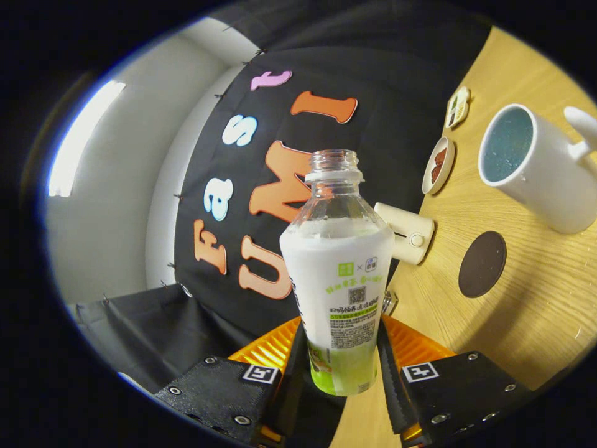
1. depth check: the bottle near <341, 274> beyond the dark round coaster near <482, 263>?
No
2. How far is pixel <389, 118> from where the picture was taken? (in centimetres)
Approximately 59 cm
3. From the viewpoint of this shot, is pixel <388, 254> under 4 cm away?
No
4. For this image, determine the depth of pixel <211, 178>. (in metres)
Approximately 0.99 m
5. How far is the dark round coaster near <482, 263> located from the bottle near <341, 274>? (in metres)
Approximately 0.21 m
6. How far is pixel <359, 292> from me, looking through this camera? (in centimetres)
Approximately 8 cm
